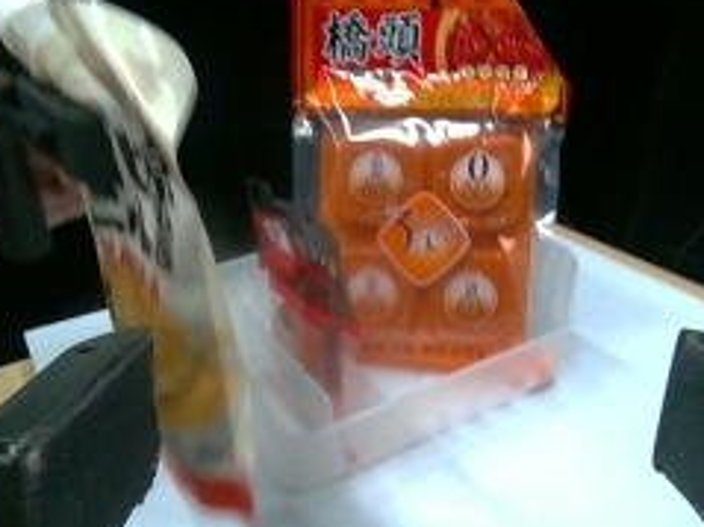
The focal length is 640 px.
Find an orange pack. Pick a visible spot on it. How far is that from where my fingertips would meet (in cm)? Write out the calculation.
Where the fingertips would meet: pixel (393, 372), depth ~ 11.2 cm
Orange pack: pixel (428, 80), depth ~ 42.8 cm
Ahead = object depth - fingertip depth = 42.8 - 11.2 = 31.6 cm
Right of the fingertips ~ 4.8 cm
Down from the fingertips ~ -17.6 cm
Straight-line distance = sqrt(ahead**2 + right**2 + down**2) = sqrt(31.6**2 + 4.8**2 + (-17.6)**2) = 36.5 cm
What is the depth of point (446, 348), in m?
0.452
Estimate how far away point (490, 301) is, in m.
0.437
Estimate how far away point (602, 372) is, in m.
0.457
